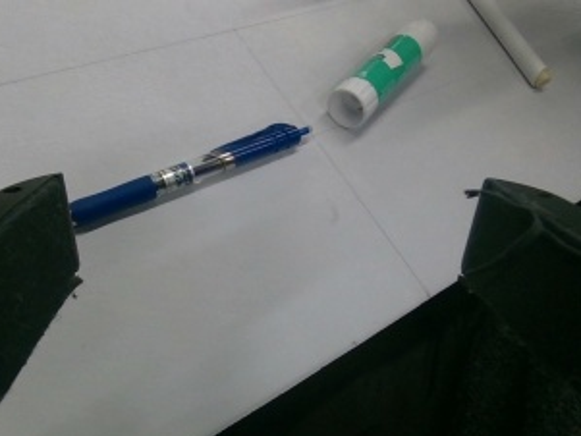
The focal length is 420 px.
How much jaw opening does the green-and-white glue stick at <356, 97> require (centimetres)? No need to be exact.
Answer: 2 cm
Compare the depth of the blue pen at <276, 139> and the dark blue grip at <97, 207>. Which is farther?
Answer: the blue pen
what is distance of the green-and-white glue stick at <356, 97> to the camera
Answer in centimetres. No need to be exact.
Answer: 23 cm
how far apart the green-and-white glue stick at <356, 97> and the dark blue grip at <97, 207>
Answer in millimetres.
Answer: 148 mm
